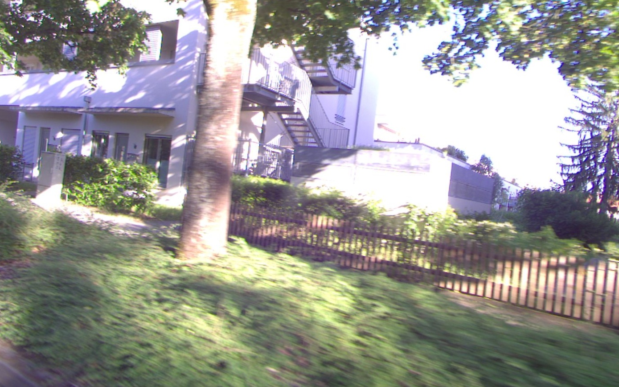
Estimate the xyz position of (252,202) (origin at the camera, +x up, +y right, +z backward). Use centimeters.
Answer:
(-18, -122, -959)

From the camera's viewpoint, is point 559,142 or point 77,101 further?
point 559,142

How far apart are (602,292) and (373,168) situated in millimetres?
6900

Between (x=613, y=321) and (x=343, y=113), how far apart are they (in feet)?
66.9

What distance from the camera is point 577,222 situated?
21.7m

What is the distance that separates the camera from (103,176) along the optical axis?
13083mm

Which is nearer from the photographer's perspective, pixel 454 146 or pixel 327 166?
pixel 327 166

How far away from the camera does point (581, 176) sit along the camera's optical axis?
4760 centimetres

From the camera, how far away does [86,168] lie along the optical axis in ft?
44.8

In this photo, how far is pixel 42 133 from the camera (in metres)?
23.2

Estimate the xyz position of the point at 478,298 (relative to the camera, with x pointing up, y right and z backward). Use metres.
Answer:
(-1.52, 2.55, -6.41)

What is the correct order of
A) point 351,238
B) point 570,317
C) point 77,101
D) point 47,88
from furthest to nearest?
1. point 47,88
2. point 77,101
3. point 351,238
4. point 570,317

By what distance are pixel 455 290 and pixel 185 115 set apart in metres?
12.7

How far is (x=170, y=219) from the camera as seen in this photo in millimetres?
12583

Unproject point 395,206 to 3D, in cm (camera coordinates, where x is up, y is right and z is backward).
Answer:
(-33, 229, -1149)

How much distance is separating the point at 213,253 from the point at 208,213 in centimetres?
39

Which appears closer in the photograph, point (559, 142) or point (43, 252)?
point (43, 252)

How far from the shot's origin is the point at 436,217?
10.6 metres

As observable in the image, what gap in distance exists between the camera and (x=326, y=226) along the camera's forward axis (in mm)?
8571

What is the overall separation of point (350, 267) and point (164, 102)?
12.1 metres

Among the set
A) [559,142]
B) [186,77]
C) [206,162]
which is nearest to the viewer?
[206,162]

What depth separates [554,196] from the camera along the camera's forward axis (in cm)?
2295

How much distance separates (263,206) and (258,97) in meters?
8.31
